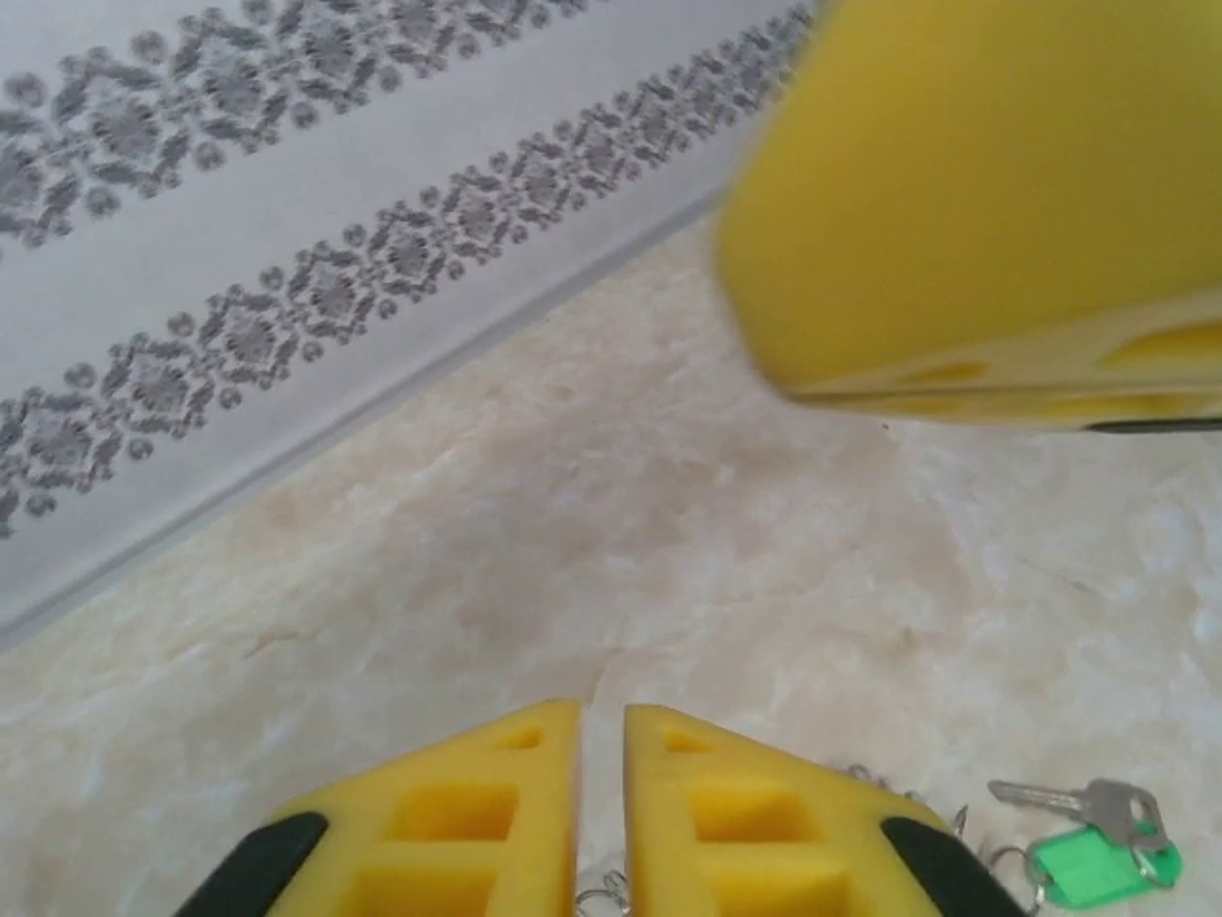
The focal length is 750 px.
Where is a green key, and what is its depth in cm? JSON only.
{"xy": [1083, 870], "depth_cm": 25.2}
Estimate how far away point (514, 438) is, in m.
0.468
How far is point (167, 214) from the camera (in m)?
0.411
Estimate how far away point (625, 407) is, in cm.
47.1
